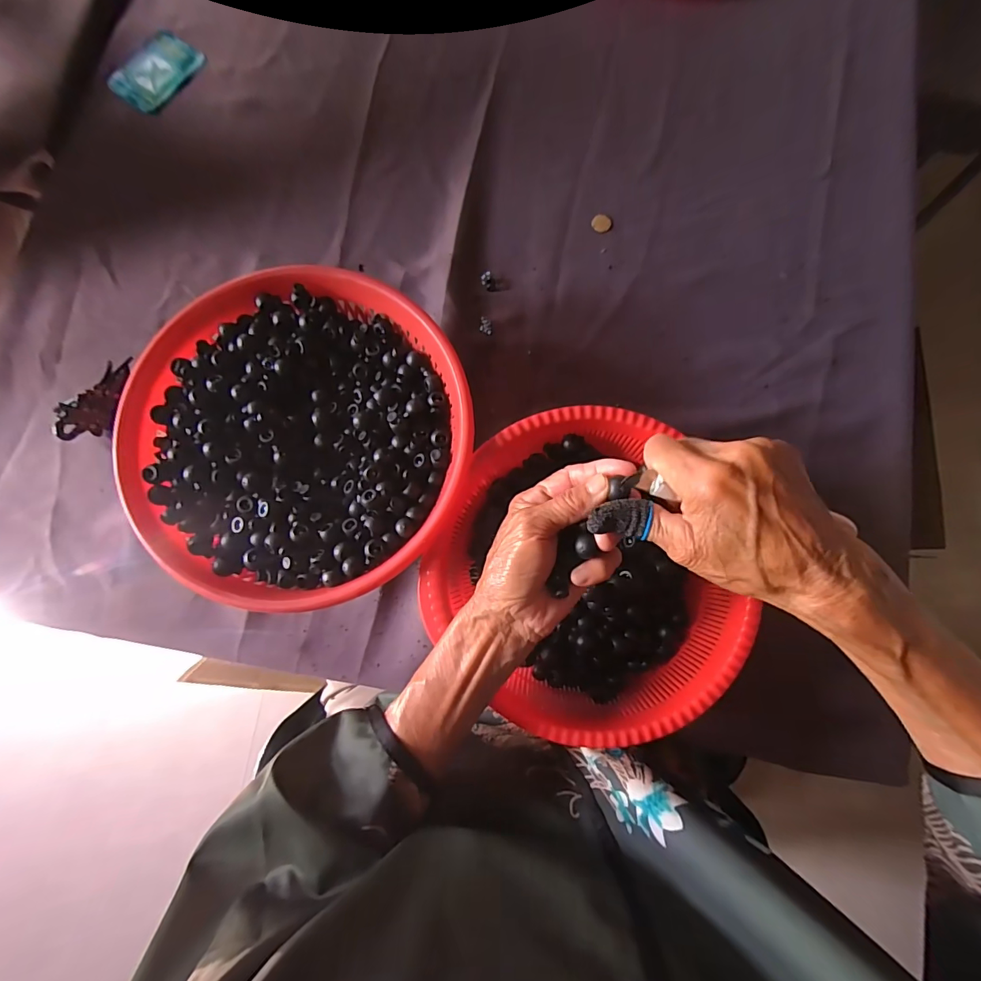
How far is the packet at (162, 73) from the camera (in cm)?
48.8
